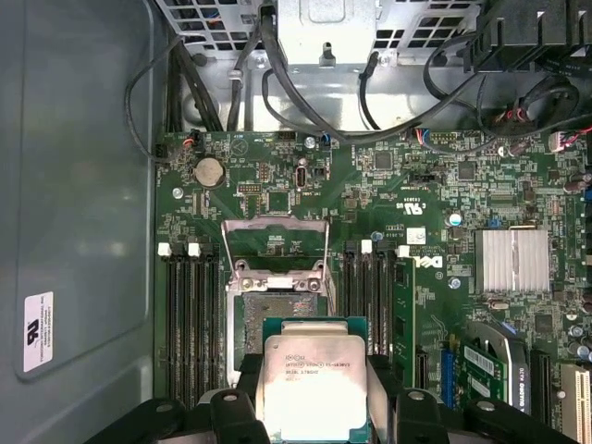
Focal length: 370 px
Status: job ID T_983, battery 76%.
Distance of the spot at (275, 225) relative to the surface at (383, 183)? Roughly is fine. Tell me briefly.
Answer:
Close to 8 cm.
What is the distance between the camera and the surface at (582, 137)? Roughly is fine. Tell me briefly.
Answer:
25 cm from the camera.
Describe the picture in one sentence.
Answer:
A gripper holds a processor over the open socket of a green circuit board inside a computer case.
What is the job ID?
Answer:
The job ID is T_983.
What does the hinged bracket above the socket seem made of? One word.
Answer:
Metal
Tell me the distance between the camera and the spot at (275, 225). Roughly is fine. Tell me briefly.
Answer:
Somewhere near 26 cm.
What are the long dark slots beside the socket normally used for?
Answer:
They hold memory modules.
